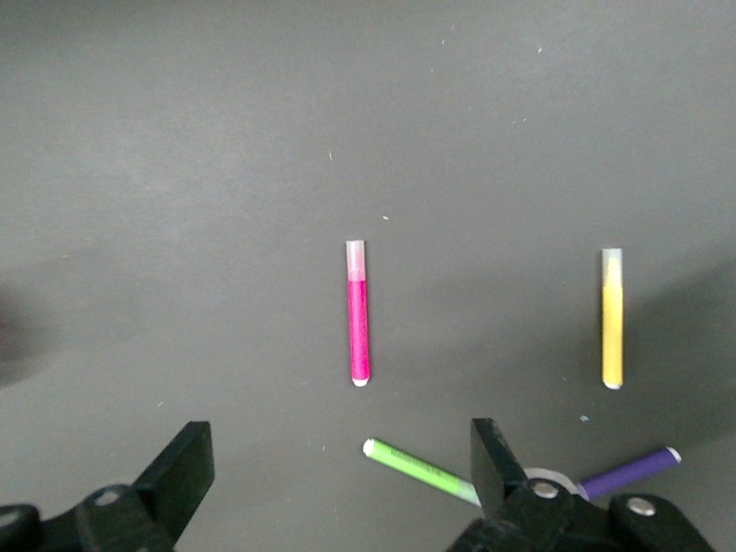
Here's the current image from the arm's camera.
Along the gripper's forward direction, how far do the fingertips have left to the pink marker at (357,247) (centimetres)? 24.2 cm.
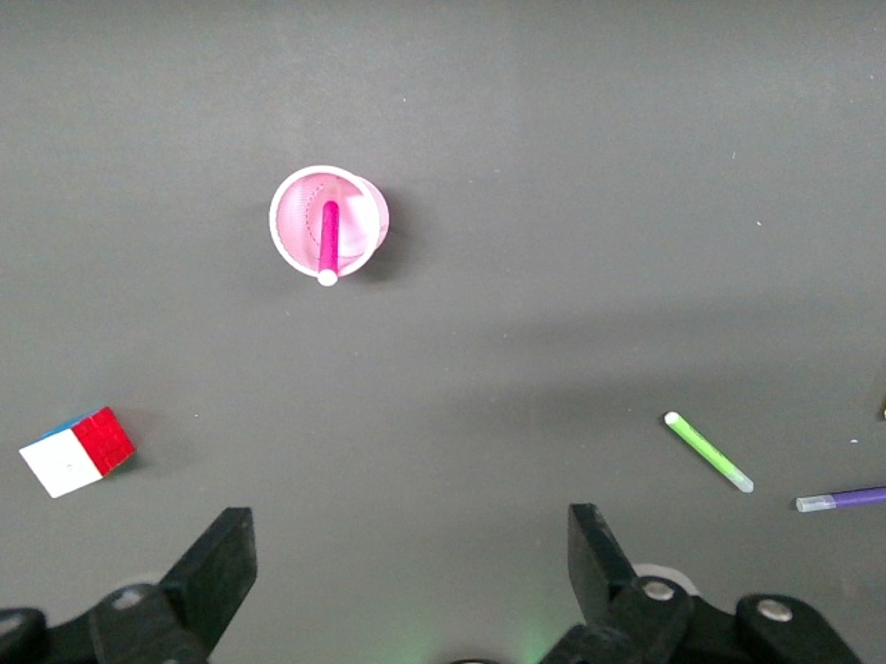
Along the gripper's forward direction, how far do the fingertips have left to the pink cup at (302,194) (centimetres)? 32.4 cm.
